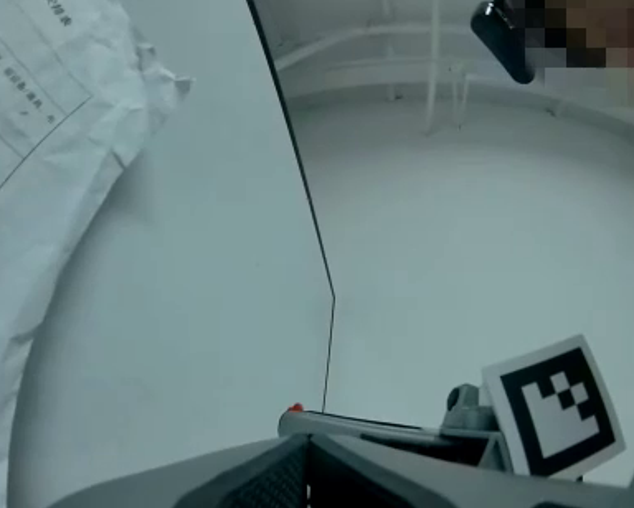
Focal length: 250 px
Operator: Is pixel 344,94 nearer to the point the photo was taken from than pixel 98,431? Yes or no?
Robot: no
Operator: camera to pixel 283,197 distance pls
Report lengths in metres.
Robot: 0.391
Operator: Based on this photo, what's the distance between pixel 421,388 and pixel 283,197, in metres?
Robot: 0.850
